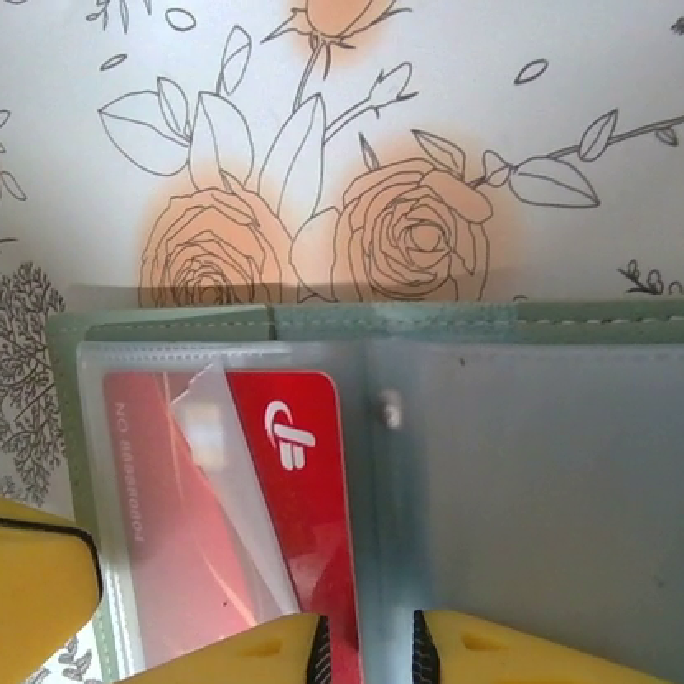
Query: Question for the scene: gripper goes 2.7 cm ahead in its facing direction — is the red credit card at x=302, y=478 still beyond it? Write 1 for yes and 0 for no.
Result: 0
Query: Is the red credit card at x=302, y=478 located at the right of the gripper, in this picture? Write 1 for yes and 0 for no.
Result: 0
